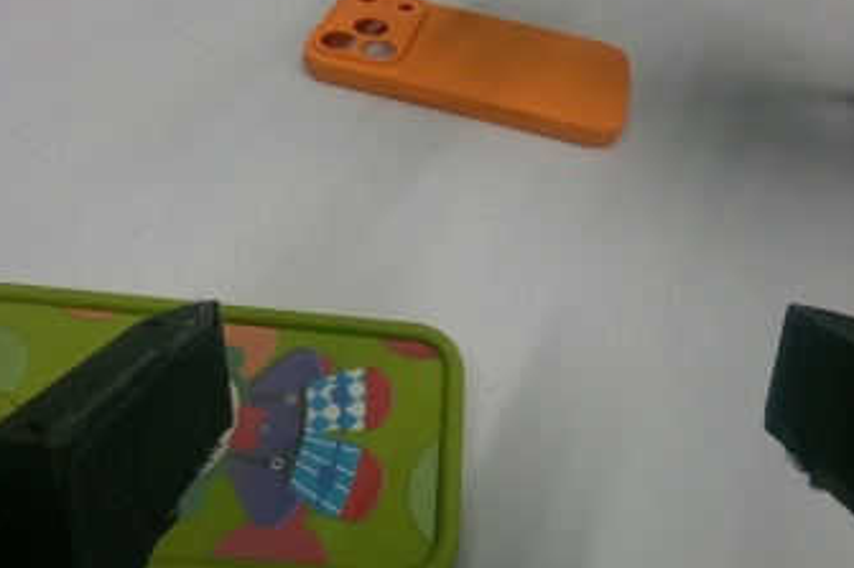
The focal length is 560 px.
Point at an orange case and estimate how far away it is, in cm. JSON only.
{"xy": [470, 62], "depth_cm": 26.3}
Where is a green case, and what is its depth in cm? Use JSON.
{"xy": [330, 449], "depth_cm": 14.5}
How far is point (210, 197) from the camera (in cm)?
20.8
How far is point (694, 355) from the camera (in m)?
0.190
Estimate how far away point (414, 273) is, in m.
0.197
